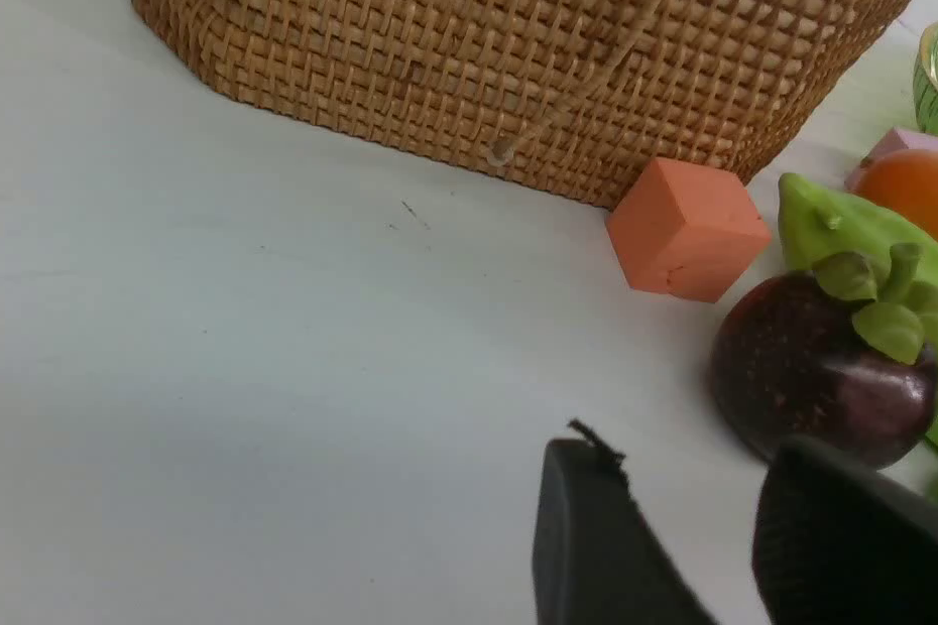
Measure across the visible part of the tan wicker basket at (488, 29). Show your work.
Real size ≈ 23.9 cm
Edge pixels: (176, 53), (862, 53)
Apparent size = 862 - 176 = 686 px
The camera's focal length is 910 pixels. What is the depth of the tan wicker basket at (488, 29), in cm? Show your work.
Depth = focal length · real size / apparent size = 910 · 23.9 / 686 = 31.7 cm
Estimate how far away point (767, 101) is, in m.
0.308
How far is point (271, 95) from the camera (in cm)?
31.9
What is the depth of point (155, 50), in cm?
33.0
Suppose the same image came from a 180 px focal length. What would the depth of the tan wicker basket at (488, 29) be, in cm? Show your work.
Depth = focal length · real size / apparent size = 180 · 23.9 / 686 = 6.3 cm
